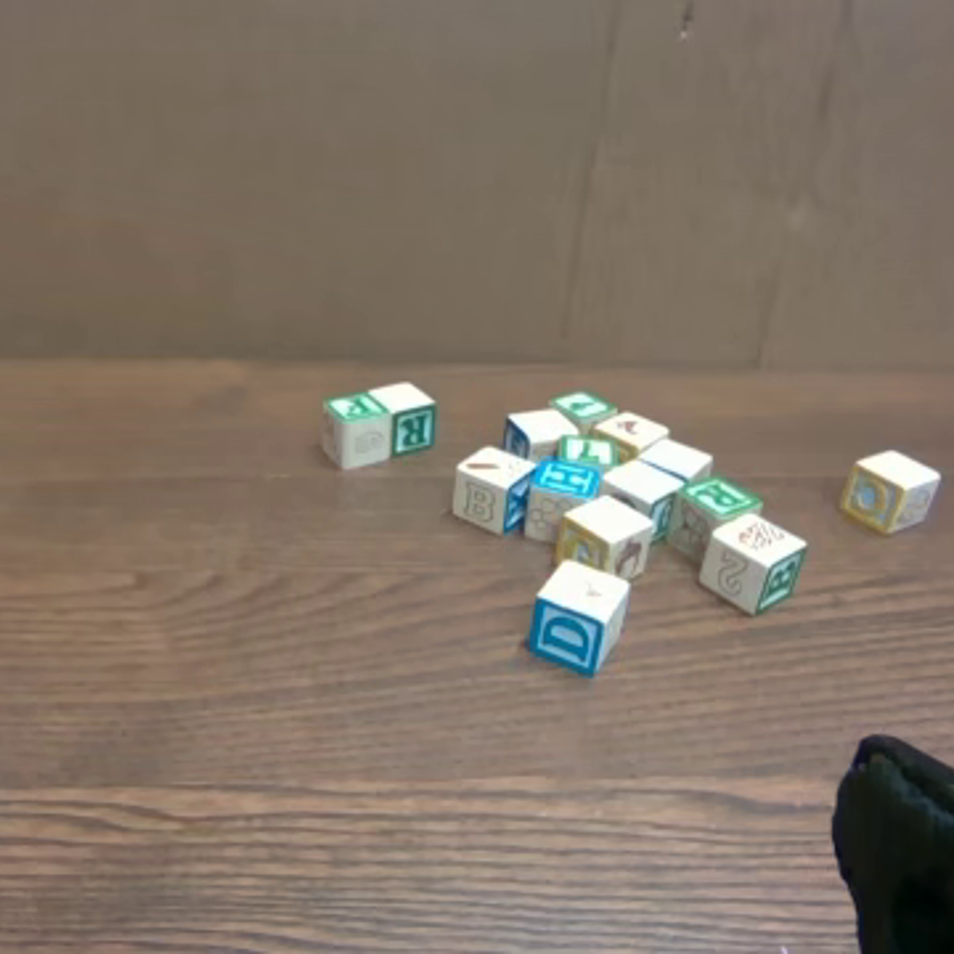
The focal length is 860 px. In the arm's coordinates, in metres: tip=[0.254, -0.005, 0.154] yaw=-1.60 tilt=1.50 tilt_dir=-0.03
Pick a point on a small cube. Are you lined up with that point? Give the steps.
Small cube: at (573, 624)
Spot straight below the gripper: below the image
Gap right in the image ≈ 0.084 m
Gap up in the image ≈ 0.202 m
Image right, in the arm's axes = (cos(yaw), sin(yaw)) = (cos(-1.60), sin(-1.60)) = (-0.029, -1.000)
Image up, in the arm's axes = (-sin(yaw), cos(yaw)) = (1.000, -0.029)
Move = gap right × image right + gap up × image up = 0.084 × (-0.029, -1.000) + 0.202 × (1.000, -0.029) = (0.200, -0.090) m
Goal = tip + move = (0.254, -0.005) + (0.200, -0.090) = (0.454, -0.095) m
Length of the move = √(0.200² + (-0.090)²) = 0.219 m
Lined up (within 0.02 m)? 0.219 ≥ 0.02, so no
